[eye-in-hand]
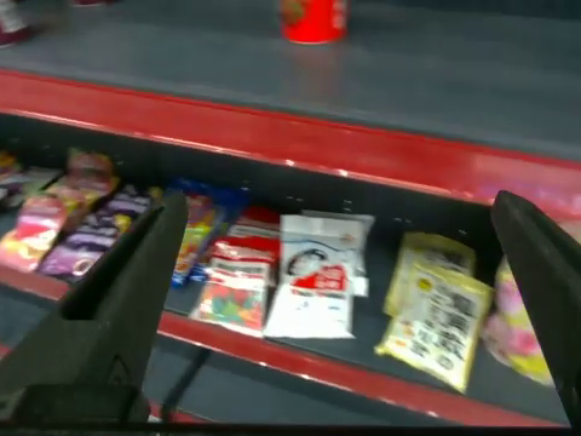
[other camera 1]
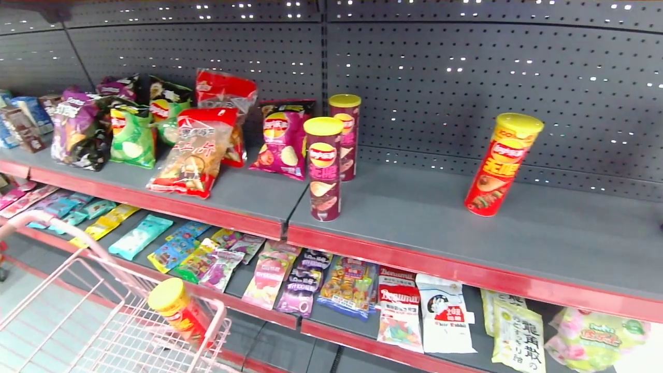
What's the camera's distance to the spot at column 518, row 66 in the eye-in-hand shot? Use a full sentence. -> Relative to the camera, the spot at column 518, row 66 in the eye-in-hand shot sits at a depth of 36.4 cm.
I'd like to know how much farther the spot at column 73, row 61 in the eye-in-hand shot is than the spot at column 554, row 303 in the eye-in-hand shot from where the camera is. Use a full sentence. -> Taking the spot at column 554, row 303 in the eye-in-hand shot as the reference, the spot at column 73, row 61 in the eye-in-hand shot is farther away by 29.6 cm.
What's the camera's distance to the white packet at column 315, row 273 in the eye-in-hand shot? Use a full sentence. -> The white packet at column 315, row 273 in the eye-in-hand shot lies at roughly 66.8 cm from the camera.
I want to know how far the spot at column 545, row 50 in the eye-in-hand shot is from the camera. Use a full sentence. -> The image puts the spot at column 545, row 50 in the eye-in-hand shot at a depth of 39.0 cm.
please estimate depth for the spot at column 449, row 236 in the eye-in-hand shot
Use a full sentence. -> The depth of the spot at column 449, row 236 in the eye-in-hand shot is 74.5 cm.
